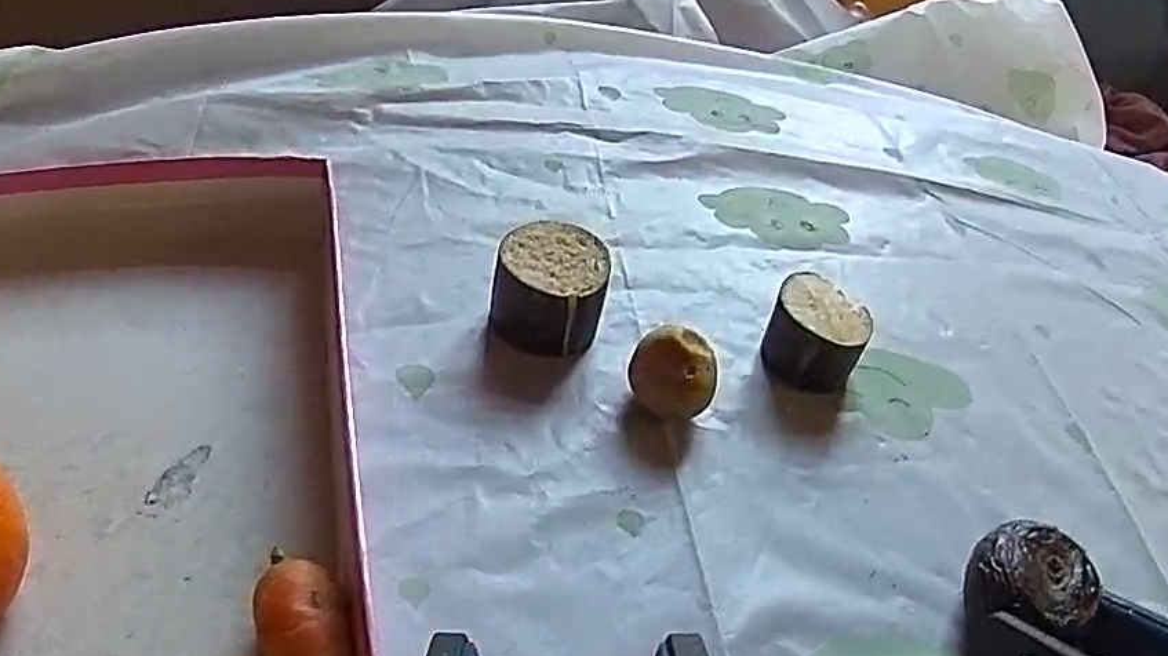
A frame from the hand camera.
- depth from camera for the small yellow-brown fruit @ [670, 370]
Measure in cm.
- 23.5 cm
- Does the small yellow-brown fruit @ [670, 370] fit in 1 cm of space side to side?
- no
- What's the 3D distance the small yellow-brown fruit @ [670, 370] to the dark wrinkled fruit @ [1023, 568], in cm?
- 11.2 cm
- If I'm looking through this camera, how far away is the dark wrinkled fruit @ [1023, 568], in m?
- 0.199 m
